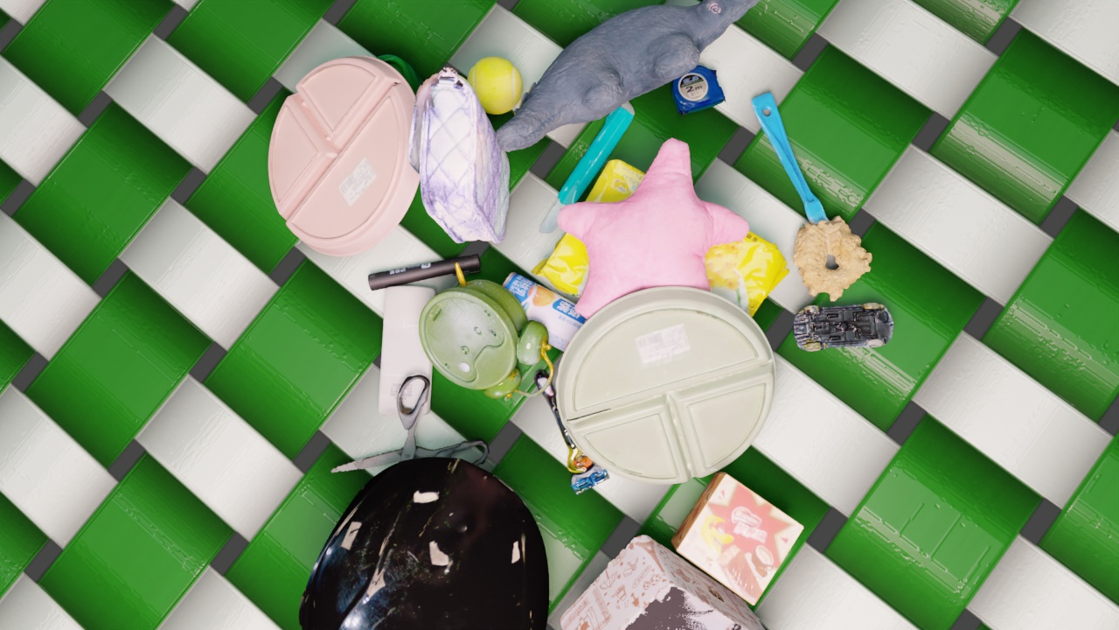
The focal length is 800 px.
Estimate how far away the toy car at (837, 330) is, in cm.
87.8
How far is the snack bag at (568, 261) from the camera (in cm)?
88.6
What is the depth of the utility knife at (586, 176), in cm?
93.9
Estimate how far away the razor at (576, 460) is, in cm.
88.9
